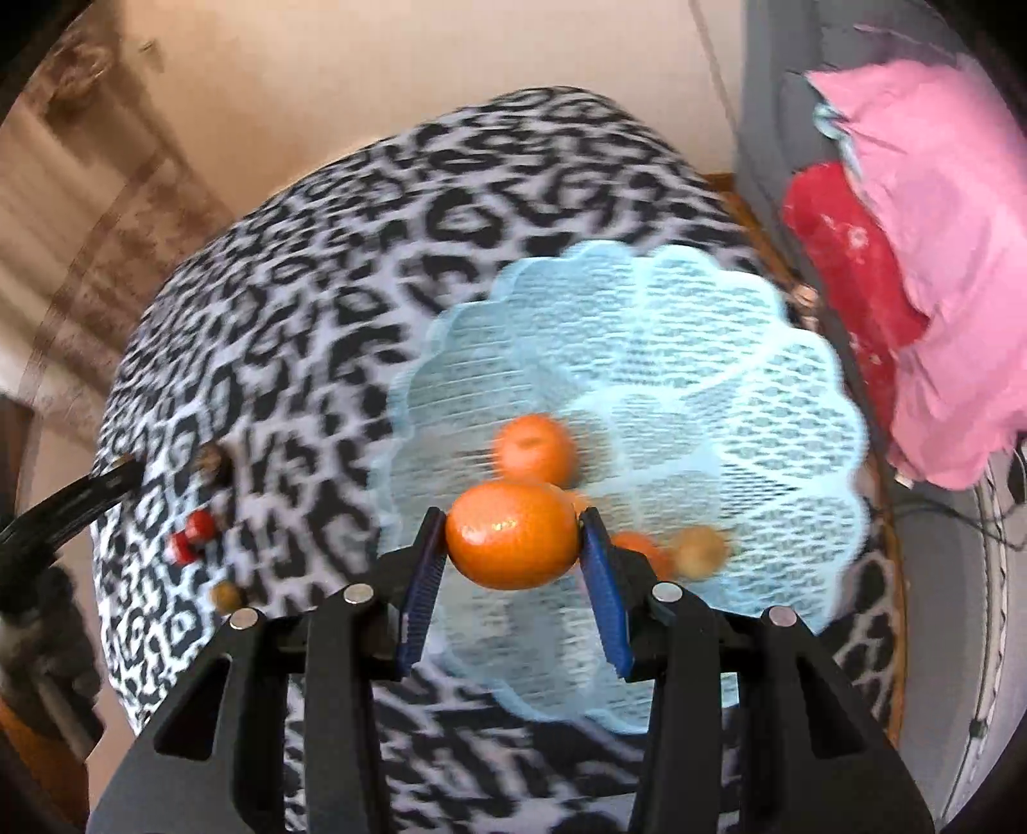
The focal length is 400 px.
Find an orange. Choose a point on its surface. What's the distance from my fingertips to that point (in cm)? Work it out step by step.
Where the fingertips would meet: pixel (512, 529), depth ≈ 12.9 cm
Orange: pixel (511, 534), depth ≈ 10.0 cm
Ahead = object depth − fingertip depth = 10.0 − 12.9 = -2.9 cm
Right of the fingertips ≈ 0.0 cm
Down from the fingertips ≈ -0.7 cm
Straight-line distance = √(ahead² + right² + down²) = √((-2.9)² + 0.0² + (-0.7)²) = 3.0 cm
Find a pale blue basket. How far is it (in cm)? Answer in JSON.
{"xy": [700, 409], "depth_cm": 19.5}
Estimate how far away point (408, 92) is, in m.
0.760
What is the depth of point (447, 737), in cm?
16.5
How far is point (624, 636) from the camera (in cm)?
6.5
